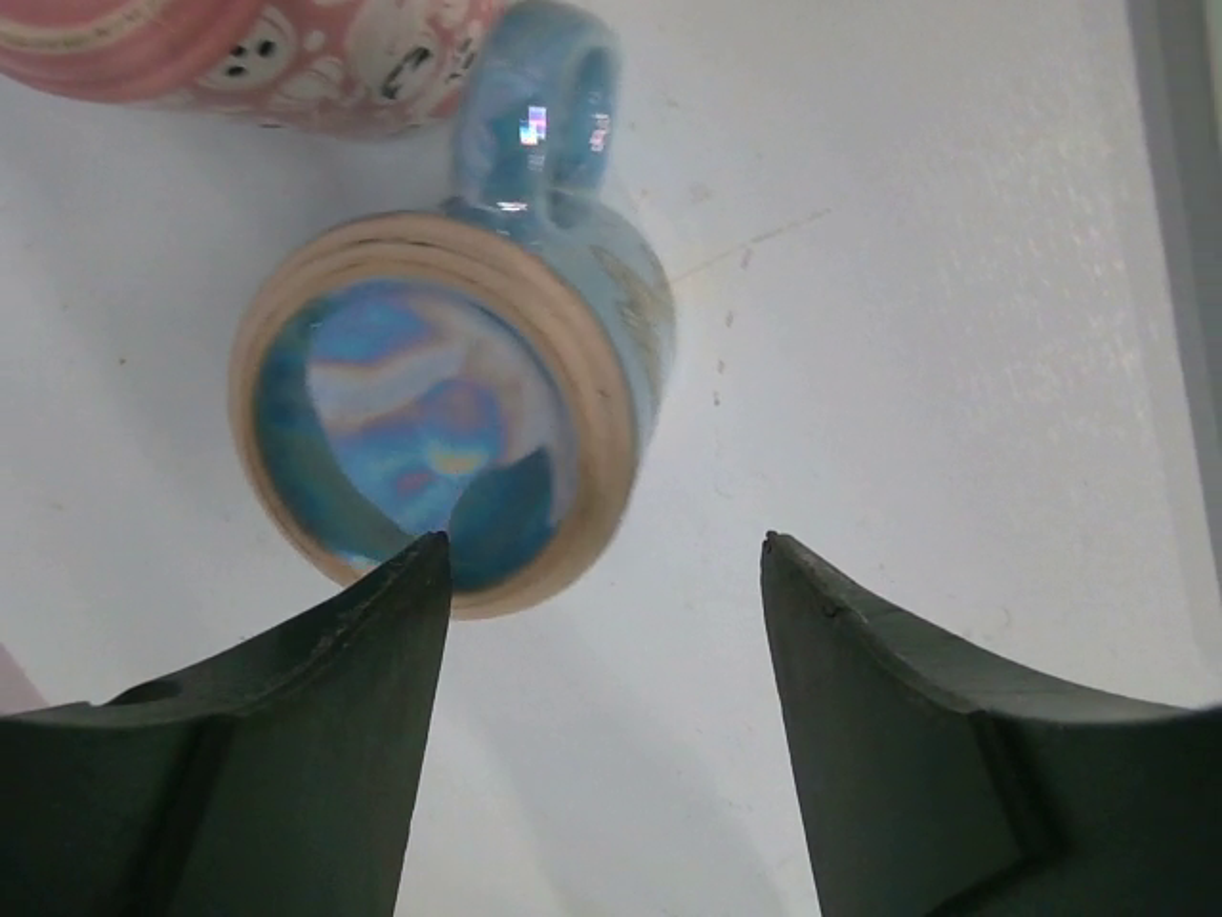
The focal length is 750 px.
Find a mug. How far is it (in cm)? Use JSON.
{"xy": [451, 371], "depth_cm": 13.5}
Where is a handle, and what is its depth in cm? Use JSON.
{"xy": [531, 134], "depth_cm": 13.7}
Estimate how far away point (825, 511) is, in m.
0.252
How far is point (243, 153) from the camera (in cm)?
23.9
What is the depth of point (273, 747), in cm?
7.2
